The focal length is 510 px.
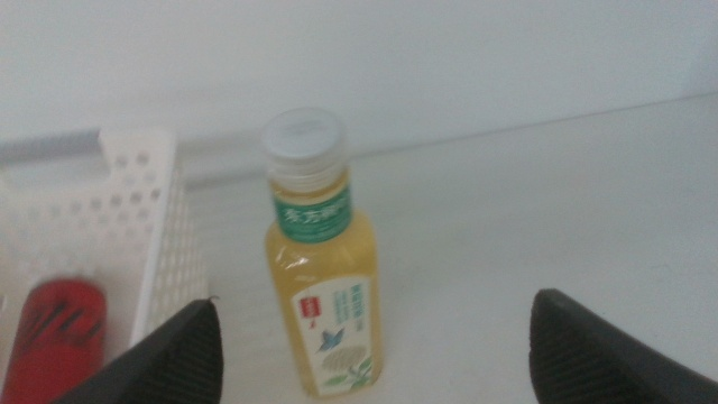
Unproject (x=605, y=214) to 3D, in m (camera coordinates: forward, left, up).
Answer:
(0.468, -0.225, -0.012)

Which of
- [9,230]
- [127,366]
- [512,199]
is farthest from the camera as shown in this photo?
[512,199]

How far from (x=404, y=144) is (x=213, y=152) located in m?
0.199

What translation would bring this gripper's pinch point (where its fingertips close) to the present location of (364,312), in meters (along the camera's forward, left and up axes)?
(0.181, 0.001, -0.034)

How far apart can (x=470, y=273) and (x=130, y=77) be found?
33.1cm

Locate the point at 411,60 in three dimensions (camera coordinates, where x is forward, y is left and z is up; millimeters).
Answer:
(478, -48, 133)

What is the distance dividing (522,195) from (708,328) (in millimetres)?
184

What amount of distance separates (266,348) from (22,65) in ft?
0.971

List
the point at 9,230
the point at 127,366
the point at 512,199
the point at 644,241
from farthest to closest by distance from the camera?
the point at 512,199
the point at 644,241
the point at 9,230
the point at 127,366

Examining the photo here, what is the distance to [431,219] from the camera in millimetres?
479

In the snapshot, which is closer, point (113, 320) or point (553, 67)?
point (113, 320)

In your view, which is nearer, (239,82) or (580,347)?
(580,347)

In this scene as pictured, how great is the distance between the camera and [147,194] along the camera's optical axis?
0.368 m

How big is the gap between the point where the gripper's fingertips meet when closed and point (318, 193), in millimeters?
128

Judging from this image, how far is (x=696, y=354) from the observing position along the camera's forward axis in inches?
14.39

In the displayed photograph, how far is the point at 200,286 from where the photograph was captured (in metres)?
0.383

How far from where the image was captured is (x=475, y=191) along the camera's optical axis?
1.655ft

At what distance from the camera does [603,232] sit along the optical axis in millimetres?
453

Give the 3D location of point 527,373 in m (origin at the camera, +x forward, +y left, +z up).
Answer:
(0.361, -0.119, -0.121)

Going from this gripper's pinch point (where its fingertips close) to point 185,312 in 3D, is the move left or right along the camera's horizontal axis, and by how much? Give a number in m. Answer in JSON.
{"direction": "left", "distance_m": 0.041}

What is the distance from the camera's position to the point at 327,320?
0.292 m

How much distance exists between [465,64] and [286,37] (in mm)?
174

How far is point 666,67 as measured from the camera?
0.546m

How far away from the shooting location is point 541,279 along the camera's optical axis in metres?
0.423

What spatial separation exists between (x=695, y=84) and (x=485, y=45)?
0.893 feet

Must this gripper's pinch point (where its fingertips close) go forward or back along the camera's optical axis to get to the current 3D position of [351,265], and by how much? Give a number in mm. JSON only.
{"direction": "forward", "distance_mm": 152}
